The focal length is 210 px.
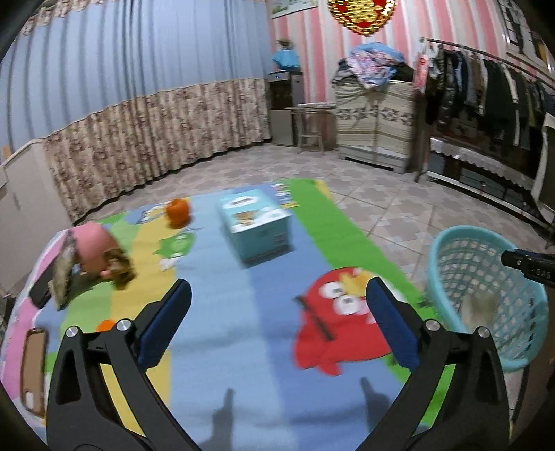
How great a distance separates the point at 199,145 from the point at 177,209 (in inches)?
89.13

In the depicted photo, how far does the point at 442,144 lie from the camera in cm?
132.7

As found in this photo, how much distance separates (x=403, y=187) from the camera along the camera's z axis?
4.816ft

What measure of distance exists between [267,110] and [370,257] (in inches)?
113.64

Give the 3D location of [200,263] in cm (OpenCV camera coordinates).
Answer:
(-9.8, 5.4, 25.7)

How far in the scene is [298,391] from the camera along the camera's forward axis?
0.124m

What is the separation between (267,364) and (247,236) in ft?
0.461

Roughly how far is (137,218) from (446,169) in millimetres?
2075

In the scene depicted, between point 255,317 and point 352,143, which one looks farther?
point 352,143

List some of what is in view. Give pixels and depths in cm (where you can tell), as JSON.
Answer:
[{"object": "teal box", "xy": [254, 225], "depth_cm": 24.3}, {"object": "orange fruit", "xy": [178, 212], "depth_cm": 32.9}, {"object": "cartoon mat", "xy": [242, 312], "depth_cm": 19.4}, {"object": "pink cup", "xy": [93, 250]}]

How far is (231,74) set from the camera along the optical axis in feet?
7.008

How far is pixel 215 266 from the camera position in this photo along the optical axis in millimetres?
252

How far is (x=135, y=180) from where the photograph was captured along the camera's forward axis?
6.054 feet

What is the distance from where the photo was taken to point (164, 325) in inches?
2.85

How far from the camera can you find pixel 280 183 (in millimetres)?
447

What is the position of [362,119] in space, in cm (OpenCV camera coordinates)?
(77.0, -91.7, 168.6)

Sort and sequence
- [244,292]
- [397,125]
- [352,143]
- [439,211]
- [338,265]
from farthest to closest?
[352,143] → [397,125] → [439,211] → [338,265] → [244,292]

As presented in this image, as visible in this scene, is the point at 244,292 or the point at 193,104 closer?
the point at 244,292
